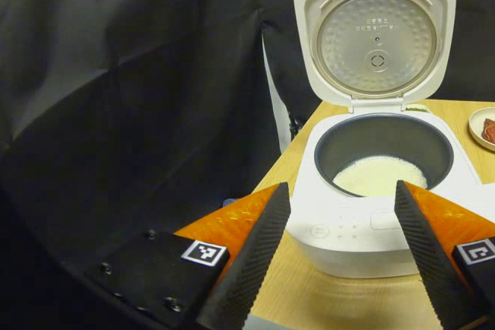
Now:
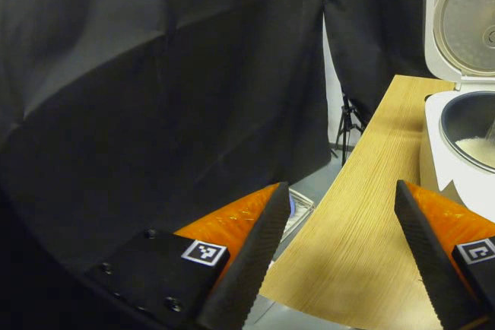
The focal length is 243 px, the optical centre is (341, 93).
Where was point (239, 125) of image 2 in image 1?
[184, 146]
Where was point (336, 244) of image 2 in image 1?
hidden
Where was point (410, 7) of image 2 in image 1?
hidden
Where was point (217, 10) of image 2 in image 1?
[154, 45]
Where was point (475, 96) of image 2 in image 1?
[360, 120]
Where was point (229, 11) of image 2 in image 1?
[165, 44]
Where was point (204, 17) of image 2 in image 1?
[143, 53]
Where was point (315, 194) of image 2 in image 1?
hidden
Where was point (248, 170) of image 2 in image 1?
[197, 186]
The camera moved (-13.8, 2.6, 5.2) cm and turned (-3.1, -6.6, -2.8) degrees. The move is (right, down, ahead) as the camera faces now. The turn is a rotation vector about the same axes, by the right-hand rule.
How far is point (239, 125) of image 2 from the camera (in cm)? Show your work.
Match in image 1: (184, 146)
Lens distortion: too large to triangulate
Estimated depth ≈ 65.3 cm
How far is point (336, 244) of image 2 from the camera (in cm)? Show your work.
Match in image 1: hidden, so can't triangulate
Estimated depth ≈ 29.8 cm
